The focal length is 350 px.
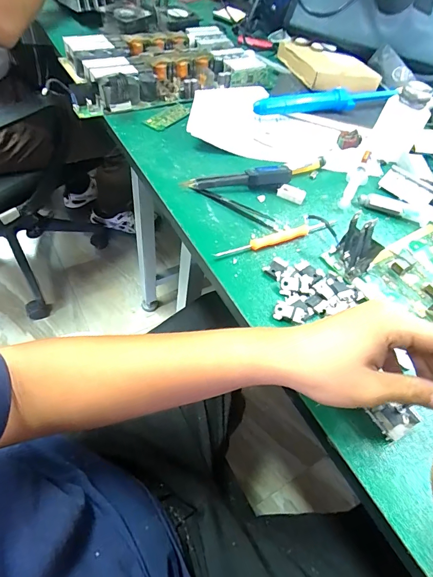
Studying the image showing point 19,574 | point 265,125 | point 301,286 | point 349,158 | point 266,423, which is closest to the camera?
point 19,574

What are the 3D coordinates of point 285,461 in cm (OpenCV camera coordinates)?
(19.6, 48.9, 99.8)

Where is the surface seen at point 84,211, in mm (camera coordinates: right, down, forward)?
(-567, -330, 1517)

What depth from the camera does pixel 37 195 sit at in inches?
36.81

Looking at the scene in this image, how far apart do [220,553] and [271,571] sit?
0.06 m

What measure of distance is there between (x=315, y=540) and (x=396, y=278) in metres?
0.36

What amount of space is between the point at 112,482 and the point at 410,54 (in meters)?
0.88

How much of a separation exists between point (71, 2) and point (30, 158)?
353mm

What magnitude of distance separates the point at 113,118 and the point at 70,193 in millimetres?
966

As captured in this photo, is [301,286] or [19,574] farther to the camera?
[301,286]

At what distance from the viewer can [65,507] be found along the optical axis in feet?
1.00

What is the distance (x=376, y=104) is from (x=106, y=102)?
1.531 ft

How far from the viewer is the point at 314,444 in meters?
1.06

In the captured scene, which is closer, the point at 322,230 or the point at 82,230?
the point at 322,230

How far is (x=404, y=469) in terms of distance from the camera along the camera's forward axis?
0.28 metres

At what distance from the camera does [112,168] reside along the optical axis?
1.12 m

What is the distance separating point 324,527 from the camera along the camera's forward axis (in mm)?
493

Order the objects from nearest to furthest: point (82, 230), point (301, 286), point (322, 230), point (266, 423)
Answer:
point (301, 286) < point (322, 230) < point (266, 423) < point (82, 230)

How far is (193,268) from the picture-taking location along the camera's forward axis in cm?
67.1

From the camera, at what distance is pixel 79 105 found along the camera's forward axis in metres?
0.53

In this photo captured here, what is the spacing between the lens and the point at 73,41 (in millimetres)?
616

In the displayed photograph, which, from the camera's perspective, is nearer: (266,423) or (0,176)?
(0,176)

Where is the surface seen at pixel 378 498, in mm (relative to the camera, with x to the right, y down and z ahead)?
(120, 156, 263)
